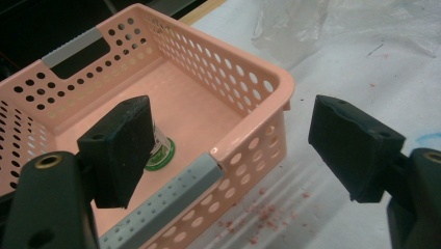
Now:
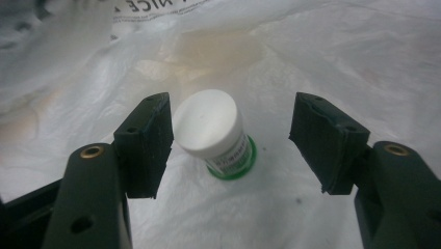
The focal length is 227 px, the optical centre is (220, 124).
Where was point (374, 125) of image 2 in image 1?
out of view
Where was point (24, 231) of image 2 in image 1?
on the gripper
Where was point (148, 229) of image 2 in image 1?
[326, 38]
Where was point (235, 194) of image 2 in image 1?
[395, 26]
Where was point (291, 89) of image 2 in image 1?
out of view
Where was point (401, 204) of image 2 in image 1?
on the gripper
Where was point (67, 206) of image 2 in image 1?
on the gripper
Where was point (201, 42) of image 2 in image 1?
out of view
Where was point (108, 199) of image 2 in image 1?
on the gripper
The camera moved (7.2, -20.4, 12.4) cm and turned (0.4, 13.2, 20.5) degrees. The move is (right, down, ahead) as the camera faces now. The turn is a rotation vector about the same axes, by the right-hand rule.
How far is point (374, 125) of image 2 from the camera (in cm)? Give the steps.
Same point in image 1: out of view, so can't triangulate
Depth ≈ 14.7 cm
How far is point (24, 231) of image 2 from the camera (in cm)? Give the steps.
Same point in image 1: it moves with the camera, so can't triangulate
Depth ≈ 6.2 cm
